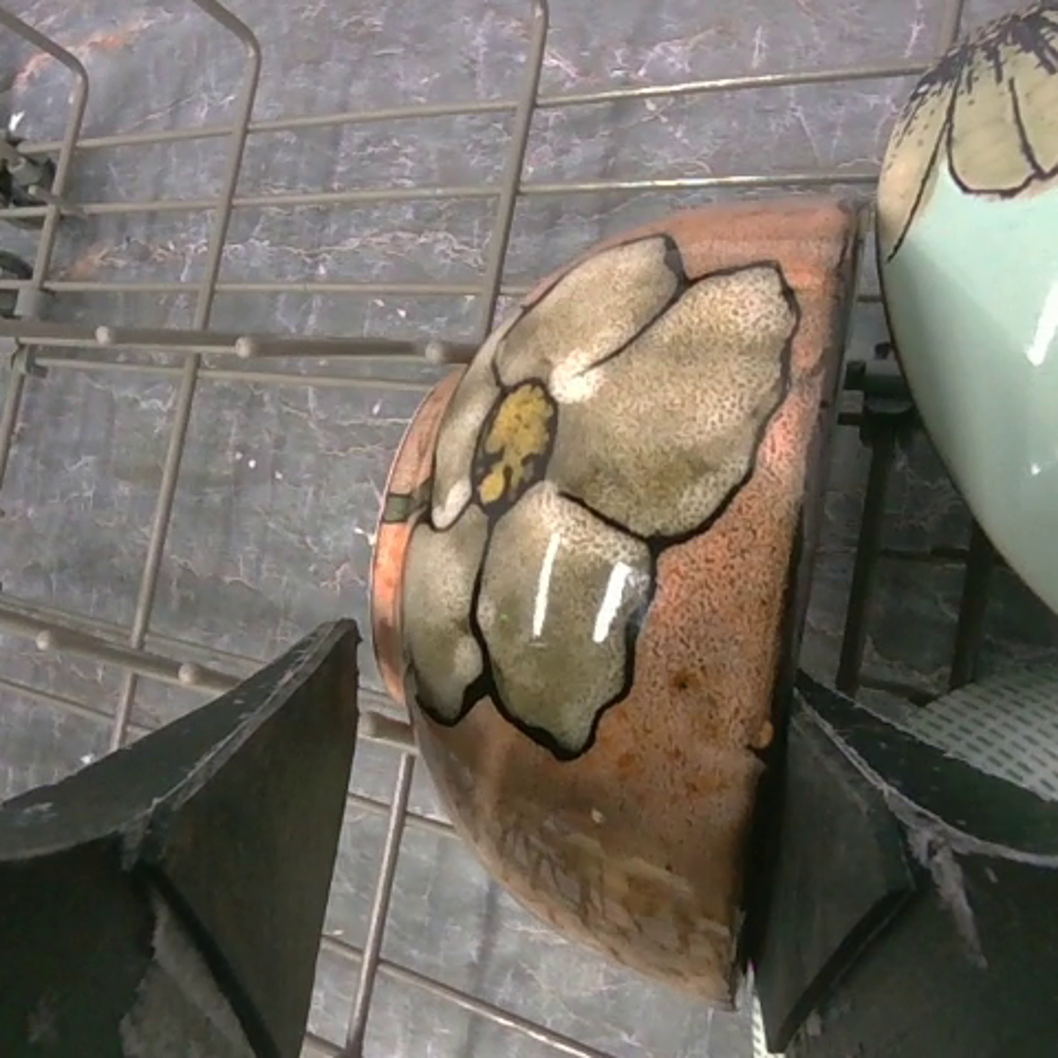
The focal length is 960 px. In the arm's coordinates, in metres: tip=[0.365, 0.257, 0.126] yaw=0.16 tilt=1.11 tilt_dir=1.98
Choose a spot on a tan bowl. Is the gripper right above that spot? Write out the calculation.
Tan bowl: pixel (589, 552)
Spot straight below the gripper: (531, 639)
Gap right in the image: about 0.024 m
Gap up in the image: about 0.007 m
Image right, in the arm's axes = (cos(yaw), sin(yaw)) = (cos(0.16), sin(0.16)) = (0.987, 0.159)
Image up, in the arm's axes = (-sin(yaw), cos(yaw)) = (-0.159, 0.987)
Move = gap right * image right + gap up * image up = 0.024 * (0.987, 0.159) + 0.007 * (-0.159, 0.987) = (0.023, 0.011) m
New position = tip + move = (0.365, 0.257) + (0.023, 0.011) = (0.388, 0.268) m
Length of the move = sqrt(0.023^2 + 0.011^2) = 0.025 m
Lined up (within 0.02 m)? 0.025 >= 0.02, so no
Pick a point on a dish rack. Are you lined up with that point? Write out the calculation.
Dish rack: pixel (373, 325)
Spot straight below the gripper: (531, 639)
Gap right in the image: about -0.117 m
Gap up in the image: about 0.113 m
Image right, in the arm's axes = (cos(yaw), sin(yaw)) = (cos(0.16), sin(0.16)) = (0.987, 0.159)
Image up, in the arm's axes = (-sin(yaw), cos(yaw)) = (-0.159, 0.987)
Move = gap right * image right + gap up * image up = -0.117 * (0.987, 0.159) + 0.113 * (-0.159, 0.987) = (-0.133, 0.093) m
New position = tip + move = (0.365, 0.257) + (-0.133, 0.093) = (0.232, 0.350) m
Length of the move = sqrt((-0.133)^2 + 0.093^2) = 0.162 m
Lined up (within 0.02 m)? 0.162 >= 0.02, so no
